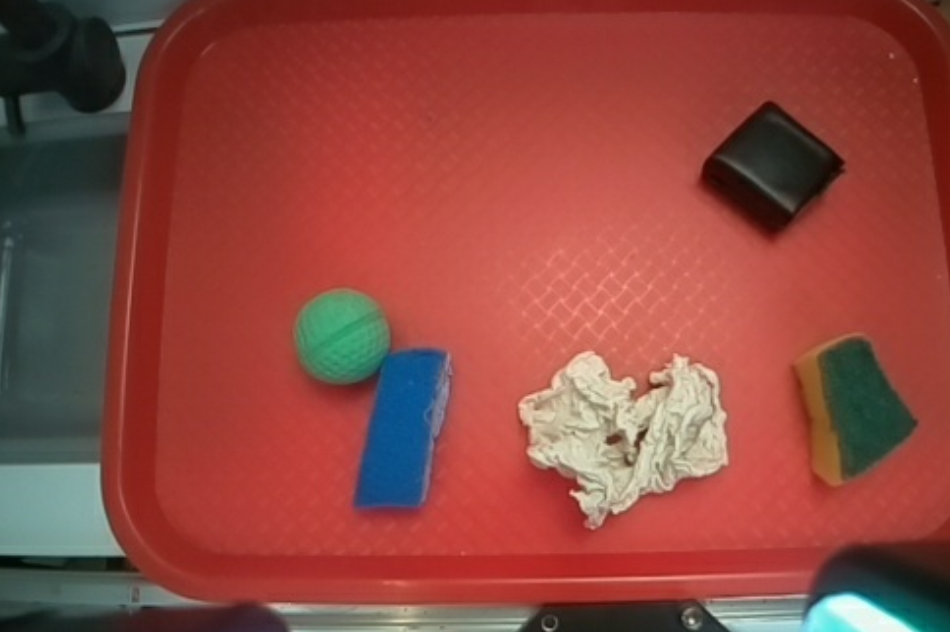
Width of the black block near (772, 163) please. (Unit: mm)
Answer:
46 mm
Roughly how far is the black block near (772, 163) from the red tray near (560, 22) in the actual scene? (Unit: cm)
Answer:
12.6 cm
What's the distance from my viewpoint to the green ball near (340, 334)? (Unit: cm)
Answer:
25.8 cm
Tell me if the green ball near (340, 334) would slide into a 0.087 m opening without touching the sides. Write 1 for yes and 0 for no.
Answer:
1
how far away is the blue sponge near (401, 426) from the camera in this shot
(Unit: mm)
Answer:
273 mm
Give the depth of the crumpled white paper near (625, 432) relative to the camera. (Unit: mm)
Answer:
273 mm
